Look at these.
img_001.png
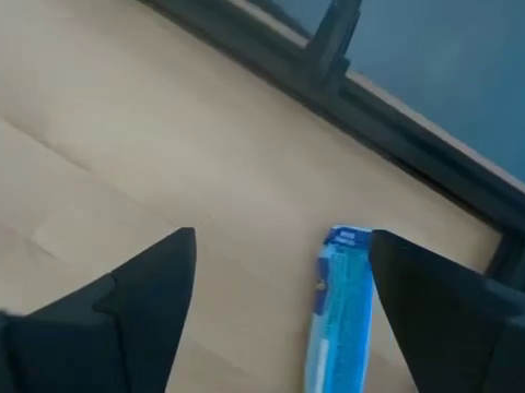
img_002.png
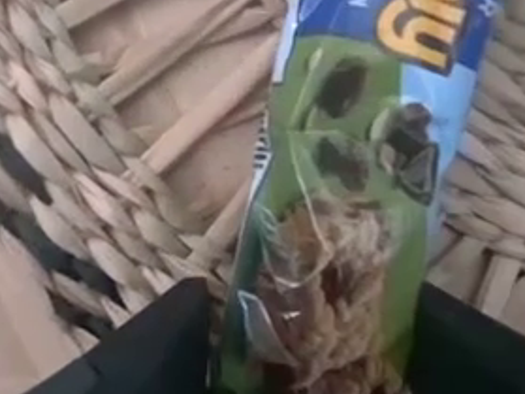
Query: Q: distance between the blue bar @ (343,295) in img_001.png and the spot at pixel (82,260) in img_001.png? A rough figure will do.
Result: 5 inches.
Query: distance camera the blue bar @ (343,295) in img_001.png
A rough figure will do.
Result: 7 inches.
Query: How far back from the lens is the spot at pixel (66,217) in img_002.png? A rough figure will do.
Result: 4 inches.
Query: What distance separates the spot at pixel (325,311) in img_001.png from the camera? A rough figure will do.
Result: 7 inches.
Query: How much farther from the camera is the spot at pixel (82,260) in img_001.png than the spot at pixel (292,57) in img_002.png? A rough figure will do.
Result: 4 inches.
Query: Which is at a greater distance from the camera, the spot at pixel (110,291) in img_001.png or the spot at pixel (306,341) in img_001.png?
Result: The spot at pixel (306,341) in img_001.png.
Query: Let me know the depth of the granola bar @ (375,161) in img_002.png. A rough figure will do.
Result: 3 inches.
